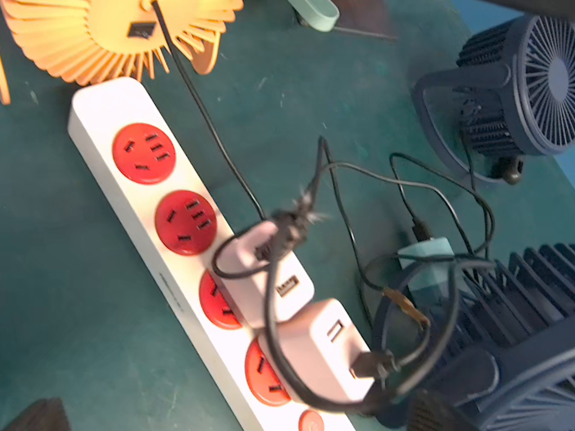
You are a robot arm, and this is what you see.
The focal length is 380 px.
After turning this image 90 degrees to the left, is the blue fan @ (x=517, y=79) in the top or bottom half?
Top.
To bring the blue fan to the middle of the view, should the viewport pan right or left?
Right.
